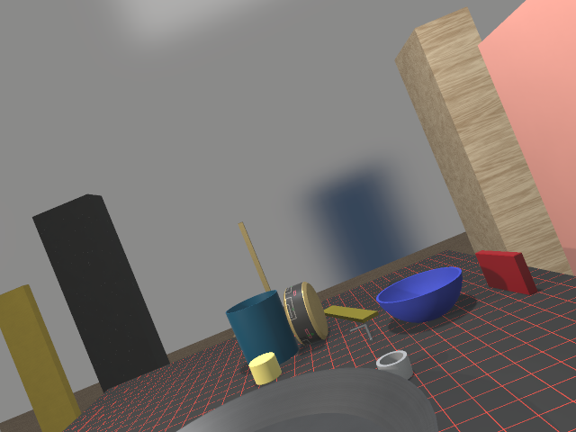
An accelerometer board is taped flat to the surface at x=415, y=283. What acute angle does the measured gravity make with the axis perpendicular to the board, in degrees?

70°

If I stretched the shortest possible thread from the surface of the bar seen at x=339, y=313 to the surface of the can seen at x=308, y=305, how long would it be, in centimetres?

3.5cm

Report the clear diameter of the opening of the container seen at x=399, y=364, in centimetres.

2.3cm

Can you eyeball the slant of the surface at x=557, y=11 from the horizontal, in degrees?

90°

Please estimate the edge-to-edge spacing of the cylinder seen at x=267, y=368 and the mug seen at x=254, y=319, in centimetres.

1.5cm

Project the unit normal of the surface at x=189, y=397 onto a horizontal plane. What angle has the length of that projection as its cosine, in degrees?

90°

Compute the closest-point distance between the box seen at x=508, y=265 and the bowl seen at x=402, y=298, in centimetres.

3.0cm

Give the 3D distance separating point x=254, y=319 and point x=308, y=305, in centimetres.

7.4cm

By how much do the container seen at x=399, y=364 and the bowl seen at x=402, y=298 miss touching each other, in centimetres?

8.4cm

